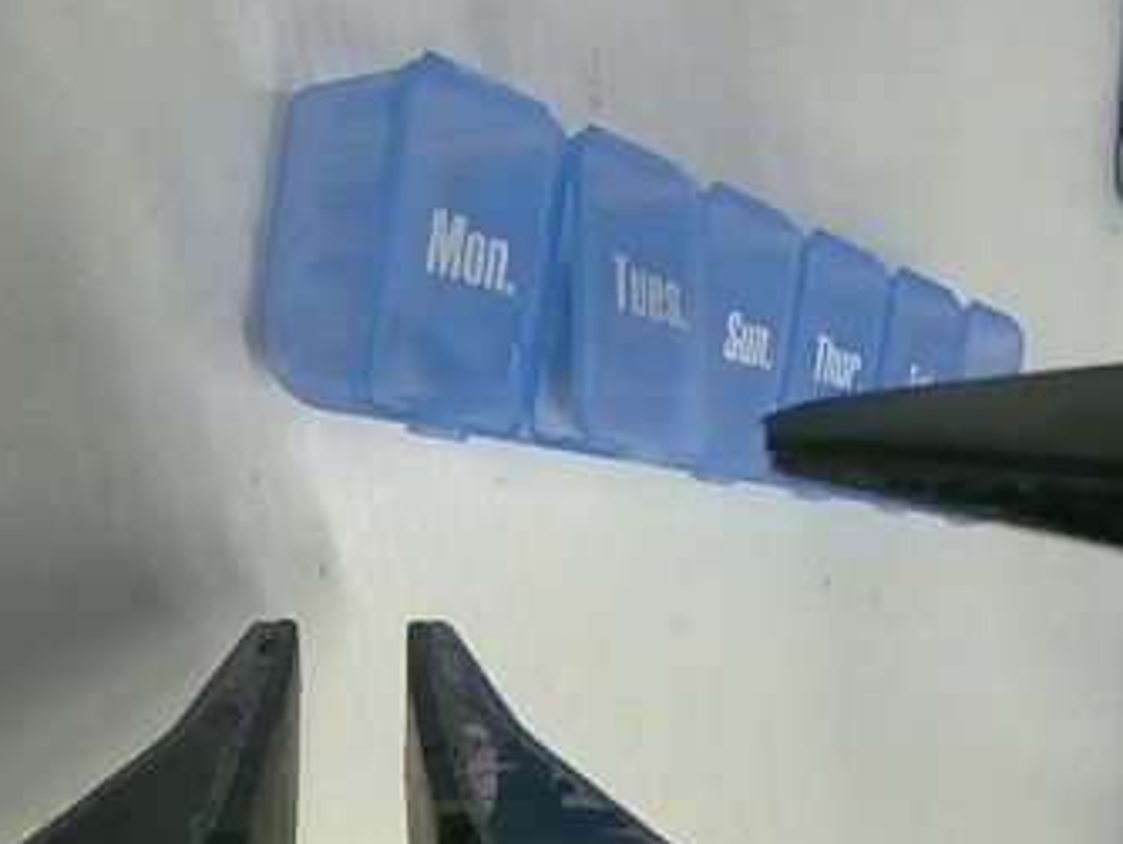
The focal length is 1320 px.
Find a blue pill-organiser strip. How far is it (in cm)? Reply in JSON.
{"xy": [475, 274], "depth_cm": 14.6}
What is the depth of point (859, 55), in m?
0.24
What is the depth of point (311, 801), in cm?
16.8
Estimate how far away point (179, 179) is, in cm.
14.4
